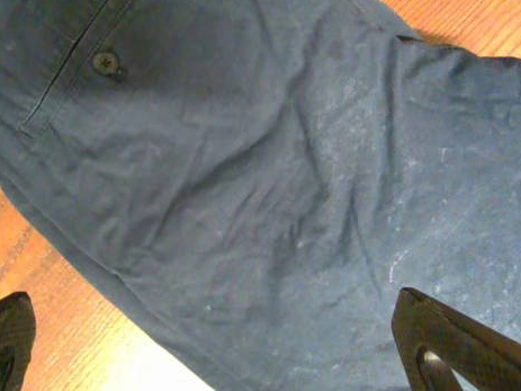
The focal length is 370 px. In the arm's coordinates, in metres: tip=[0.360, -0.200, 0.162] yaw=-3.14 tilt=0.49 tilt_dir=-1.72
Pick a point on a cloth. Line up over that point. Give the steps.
Cloth: pixel (272, 163)
Spot straight below the gripper: (192, 250)
Error right in the image ≈ 0.053 m
Error up in the image ≈ 0.060 m
Image right, in the arm's axes = (cos(yaw), sin(yaw)) = (cos(-3.14), sin(-3.14)) = (-1.000, -0.002)
Image up, in the arm's axes = (-sin(yaw), cos(yaw)) = (0.002, -1.000)
Move = error right · image right + error up · image up = 0.053 · (-1.000, -0.002) + 0.060 · (0.002, -1.000) = (-0.053, -0.060) m
New position = tip + move = (0.360, -0.200) + (-0.053, -0.060) = (0.307, -0.260) m
Length of the move = √((-0.053)² + (-0.060)²) = 0.080 m
Lined up to begin with (within 0.02 m)? 0.080 ≥ 0.02, so no
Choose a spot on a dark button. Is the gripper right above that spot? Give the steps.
Dark button: pixel (105, 59)
Spot straight below the gripper: (192, 250)
Error right in the image ≈ -0.059 m
Error up in the image ≈ 0.125 m
Image right, in the arm's axes = (cos(yaw), sin(yaw)) = (cos(-3.14), sin(-3.14)) = (-1.000, -0.002)
Image up, in the arm's axes = (-sin(yaw), cos(yaw)) = (0.002, -1.000)
Move = error right · image right + error up · image up = -0.059 · (-1.000, -0.002) + 0.125 · (0.002, -1.000) = (0.059, -0.125) m
New position = tip + move = (0.360, -0.200) + (0.059, -0.125) = (0.419, -0.325) m
Length of the move = √(0.059² + (-0.125)²) = 0.138 m
Lined up (within 0.02 m)? 0.138 ≥ 0.02, so no
